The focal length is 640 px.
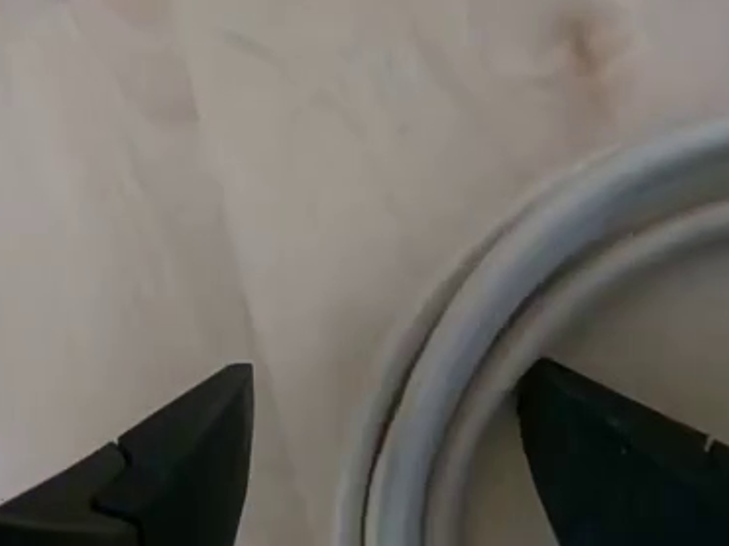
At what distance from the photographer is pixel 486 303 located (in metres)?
0.106

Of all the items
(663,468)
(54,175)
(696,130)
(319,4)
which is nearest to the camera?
(663,468)

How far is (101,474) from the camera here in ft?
0.207

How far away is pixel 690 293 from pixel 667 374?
0.014m

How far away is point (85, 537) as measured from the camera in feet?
0.151

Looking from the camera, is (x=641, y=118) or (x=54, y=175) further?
(x=54, y=175)

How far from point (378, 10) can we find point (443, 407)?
8.0cm

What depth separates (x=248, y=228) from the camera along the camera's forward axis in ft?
0.460

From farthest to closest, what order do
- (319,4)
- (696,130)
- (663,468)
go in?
(319,4), (696,130), (663,468)

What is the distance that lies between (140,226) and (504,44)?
9.1 cm

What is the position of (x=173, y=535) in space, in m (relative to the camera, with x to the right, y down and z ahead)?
(-0.020, 0.027, 0.064)

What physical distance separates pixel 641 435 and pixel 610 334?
3.7 centimetres

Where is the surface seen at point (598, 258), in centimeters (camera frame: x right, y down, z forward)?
(3.8, -0.2, 10.6)

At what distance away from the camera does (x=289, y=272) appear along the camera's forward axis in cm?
13.7

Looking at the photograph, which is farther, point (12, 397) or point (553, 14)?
point (12, 397)

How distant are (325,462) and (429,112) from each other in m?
0.076

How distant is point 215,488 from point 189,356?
0.071 m

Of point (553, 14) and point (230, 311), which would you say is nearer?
point (553, 14)

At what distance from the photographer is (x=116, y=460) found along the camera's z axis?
0.217 feet

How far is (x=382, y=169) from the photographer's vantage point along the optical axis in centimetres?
13.0

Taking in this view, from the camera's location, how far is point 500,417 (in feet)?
0.377

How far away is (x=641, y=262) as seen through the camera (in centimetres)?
10.5

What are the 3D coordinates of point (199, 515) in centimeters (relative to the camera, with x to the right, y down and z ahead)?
(-2.0, 2.9, 7.3)
